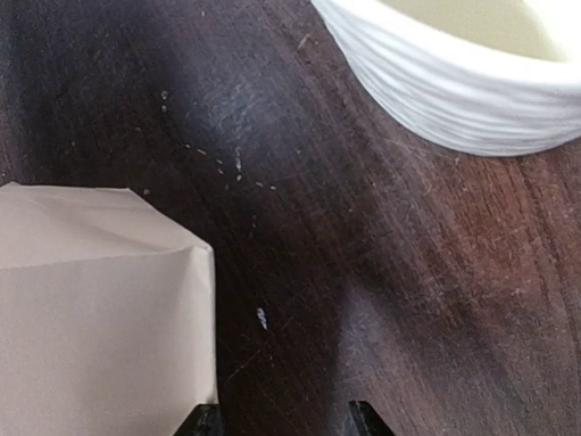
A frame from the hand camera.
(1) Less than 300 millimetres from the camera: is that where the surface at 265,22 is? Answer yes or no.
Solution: Yes
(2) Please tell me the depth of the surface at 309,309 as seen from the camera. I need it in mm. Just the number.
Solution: 144
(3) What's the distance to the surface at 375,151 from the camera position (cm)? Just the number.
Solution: 12.8
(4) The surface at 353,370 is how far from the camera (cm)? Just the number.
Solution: 14.1
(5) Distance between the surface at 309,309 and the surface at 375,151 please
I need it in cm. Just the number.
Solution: 6.3
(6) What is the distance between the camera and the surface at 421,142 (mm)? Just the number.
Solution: 122
